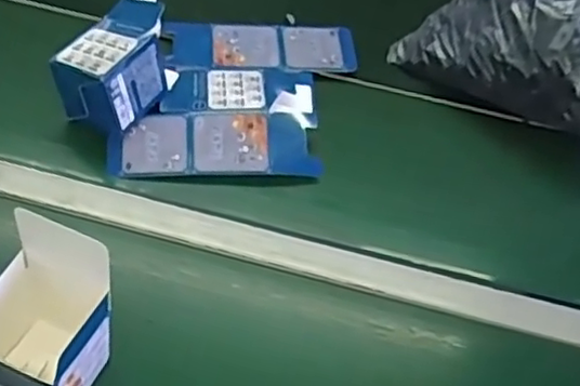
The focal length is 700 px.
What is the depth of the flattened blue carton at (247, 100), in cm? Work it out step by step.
Endpoints: (107, 161), (320, 161)
Physical size ≈ 24.8 cm
Apparent size = 320 - 107 = 213 px
Distance = focal length · physical size / apparent size = 700 · 24.8 / 213 = 81.5 cm
